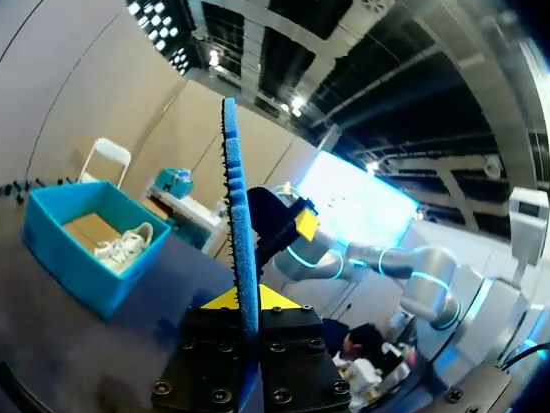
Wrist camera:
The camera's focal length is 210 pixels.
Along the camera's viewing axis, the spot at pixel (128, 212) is 0.59 m out.
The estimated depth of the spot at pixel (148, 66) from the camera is 1.64 m.
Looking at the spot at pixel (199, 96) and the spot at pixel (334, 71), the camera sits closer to the spot at pixel (199, 96).
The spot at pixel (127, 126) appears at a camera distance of 1.92 m.
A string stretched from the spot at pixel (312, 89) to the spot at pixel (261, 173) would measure 3.84 m.
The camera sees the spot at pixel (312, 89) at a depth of 4.80 m.
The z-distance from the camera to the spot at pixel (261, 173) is 2.25 m.
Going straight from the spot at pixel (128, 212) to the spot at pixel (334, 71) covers 4.89 m.
